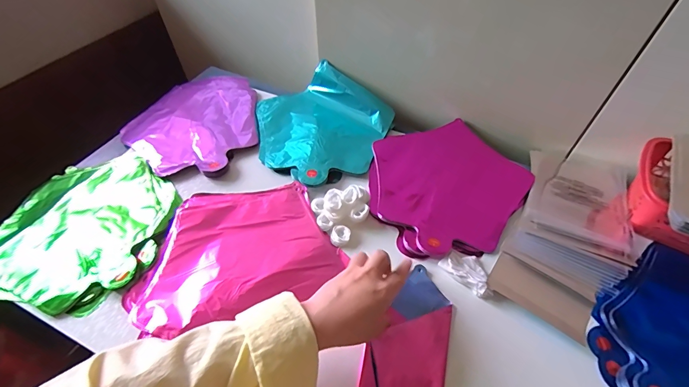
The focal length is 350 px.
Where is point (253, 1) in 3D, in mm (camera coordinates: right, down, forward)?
(-312, -659, 1183)

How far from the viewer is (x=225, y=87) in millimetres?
678

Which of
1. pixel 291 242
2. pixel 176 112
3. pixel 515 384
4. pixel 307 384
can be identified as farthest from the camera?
pixel 176 112

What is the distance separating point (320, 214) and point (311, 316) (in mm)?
191

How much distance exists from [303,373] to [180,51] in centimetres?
99.2

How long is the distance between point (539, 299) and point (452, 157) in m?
0.240

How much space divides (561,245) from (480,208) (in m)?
0.108

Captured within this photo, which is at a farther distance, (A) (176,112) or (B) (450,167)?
(A) (176,112)

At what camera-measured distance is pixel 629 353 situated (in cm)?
37.5

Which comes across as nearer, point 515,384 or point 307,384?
point 307,384

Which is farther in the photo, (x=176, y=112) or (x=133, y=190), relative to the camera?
(x=176, y=112)

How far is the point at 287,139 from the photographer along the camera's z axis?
0.581 m

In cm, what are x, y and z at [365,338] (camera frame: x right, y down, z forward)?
(2.1, 14.3, 34.0)

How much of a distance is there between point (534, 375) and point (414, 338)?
12.7 cm

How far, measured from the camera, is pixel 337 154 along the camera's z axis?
1.829 ft

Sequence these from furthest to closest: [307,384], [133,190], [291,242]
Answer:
[133,190] > [291,242] > [307,384]

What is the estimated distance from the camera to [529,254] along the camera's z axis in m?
0.445

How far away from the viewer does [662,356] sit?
0.370m

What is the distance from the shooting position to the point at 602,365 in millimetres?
372

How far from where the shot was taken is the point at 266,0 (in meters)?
1.220

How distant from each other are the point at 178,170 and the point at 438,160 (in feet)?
1.350

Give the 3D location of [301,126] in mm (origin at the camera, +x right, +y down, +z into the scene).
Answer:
(-75, -116, 602)

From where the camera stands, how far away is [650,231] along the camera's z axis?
1.509ft
